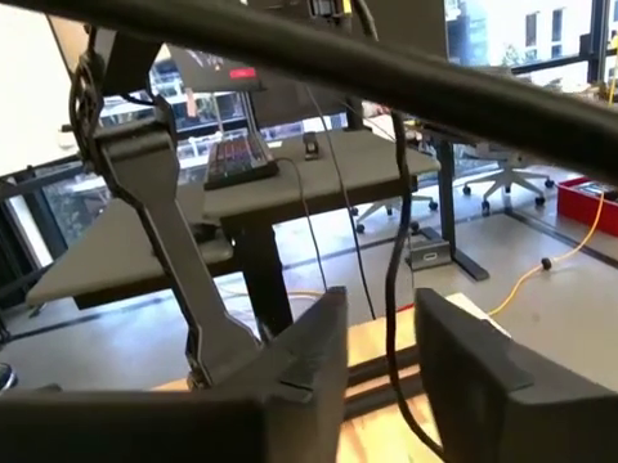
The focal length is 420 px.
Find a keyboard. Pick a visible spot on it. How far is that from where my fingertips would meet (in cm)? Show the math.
Where the fingertips would meet: at (384, 303), depth ≈ 10.9 cm
Keyboard: at (240, 162), depth ≈ 91.7 cm
Ahead = object depth - fingertip depth = 91.7 - 10.9 = 80.8 cm
Right of the fingertips ≈ -23.9 cm
Down from the fingertips ≈ -17.3 cm
Total distance = √(ahead² + right² + down²) = √(80.8² + (-23.9)² + (-17.3)²) = 86.0 cm
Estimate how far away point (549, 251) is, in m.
2.359
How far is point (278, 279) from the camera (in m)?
0.812
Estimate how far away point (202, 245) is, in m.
0.804
